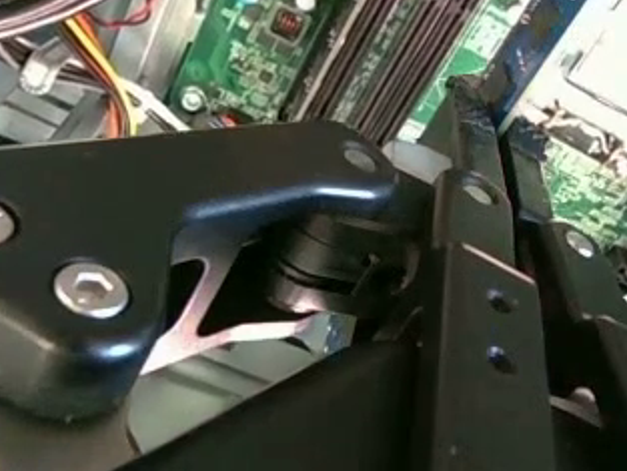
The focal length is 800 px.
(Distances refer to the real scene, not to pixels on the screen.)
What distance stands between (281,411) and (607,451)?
3.7 cm

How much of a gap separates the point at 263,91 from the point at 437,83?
0.054 m

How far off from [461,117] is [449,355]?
0.079 metres

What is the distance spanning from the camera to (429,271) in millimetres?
97

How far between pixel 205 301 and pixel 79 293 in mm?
28

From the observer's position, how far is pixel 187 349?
0.100m

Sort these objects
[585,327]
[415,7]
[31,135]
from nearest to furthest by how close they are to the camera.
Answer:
[585,327], [415,7], [31,135]

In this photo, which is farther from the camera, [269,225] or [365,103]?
[365,103]

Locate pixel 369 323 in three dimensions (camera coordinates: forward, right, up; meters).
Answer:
(0.112, 0.008, -0.012)

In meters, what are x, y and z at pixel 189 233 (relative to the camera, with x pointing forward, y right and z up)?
(0.090, -0.013, 0.000)

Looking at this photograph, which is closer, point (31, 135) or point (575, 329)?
point (575, 329)

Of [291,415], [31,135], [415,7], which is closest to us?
[291,415]

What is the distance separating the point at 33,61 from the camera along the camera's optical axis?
21.9cm

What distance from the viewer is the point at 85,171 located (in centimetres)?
8.8

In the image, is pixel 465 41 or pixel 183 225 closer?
pixel 183 225

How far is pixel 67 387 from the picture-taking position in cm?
7.0

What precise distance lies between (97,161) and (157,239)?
0.51 inches

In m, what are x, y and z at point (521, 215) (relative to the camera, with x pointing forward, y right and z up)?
(0.127, 0.034, 0.003)

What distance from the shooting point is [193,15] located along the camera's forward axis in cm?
24.5

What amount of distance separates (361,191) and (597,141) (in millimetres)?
159

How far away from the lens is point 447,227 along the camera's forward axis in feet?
0.346

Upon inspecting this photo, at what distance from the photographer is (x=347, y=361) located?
8.3cm

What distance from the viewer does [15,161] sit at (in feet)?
0.277
